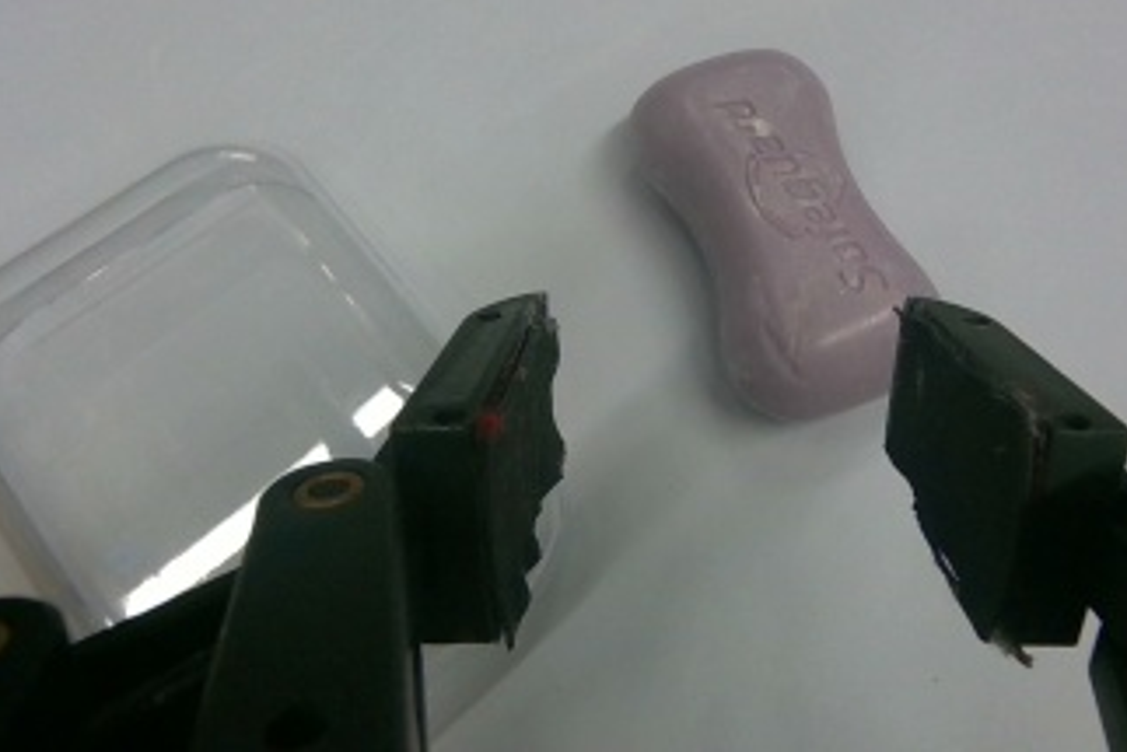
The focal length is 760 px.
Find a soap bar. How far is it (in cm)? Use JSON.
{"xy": [789, 236], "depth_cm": 16.5}
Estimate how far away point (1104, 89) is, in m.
0.223
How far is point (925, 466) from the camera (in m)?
0.092
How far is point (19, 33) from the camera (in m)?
0.210
